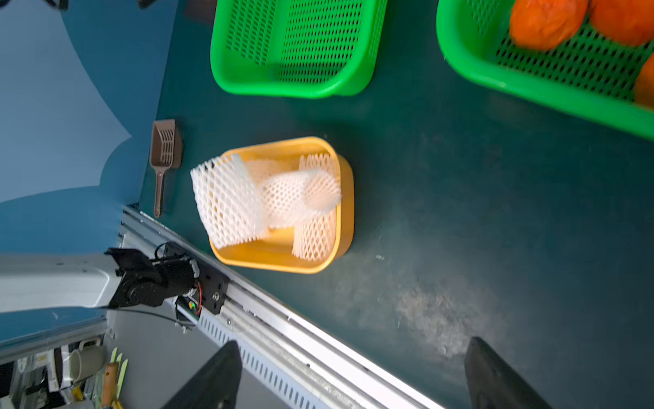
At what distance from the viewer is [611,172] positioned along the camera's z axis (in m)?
0.247

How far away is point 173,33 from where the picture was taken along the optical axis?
694mm

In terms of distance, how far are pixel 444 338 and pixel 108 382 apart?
0.825 meters

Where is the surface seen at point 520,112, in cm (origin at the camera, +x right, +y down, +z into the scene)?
(21.9, -9.6, 29.1)

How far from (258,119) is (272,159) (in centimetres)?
12.3

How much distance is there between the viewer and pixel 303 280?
1.444ft

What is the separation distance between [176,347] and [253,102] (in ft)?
1.659

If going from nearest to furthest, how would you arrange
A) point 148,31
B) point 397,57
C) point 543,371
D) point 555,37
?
point 555,37
point 543,371
point 397,57
point 148,31

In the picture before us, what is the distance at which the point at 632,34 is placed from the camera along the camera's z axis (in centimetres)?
21.1

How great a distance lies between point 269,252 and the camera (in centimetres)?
44.4

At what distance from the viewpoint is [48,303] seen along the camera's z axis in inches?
15.07

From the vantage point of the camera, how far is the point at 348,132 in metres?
0.409

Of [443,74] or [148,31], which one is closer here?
[443,74]

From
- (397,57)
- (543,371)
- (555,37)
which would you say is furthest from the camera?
(397,57)

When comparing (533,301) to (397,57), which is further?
(397,57)

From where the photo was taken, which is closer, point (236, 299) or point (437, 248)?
point (437, 248)

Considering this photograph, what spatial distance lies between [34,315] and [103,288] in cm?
42.8

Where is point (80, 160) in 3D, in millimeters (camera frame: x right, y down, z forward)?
(-545, -90, 652)

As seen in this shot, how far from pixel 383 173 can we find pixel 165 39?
0.651 meters

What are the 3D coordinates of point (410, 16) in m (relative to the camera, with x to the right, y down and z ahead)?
(0.116, -0.240, 0.366)

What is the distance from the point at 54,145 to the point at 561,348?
0.913m

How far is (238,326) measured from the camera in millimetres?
509

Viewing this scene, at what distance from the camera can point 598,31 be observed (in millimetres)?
229
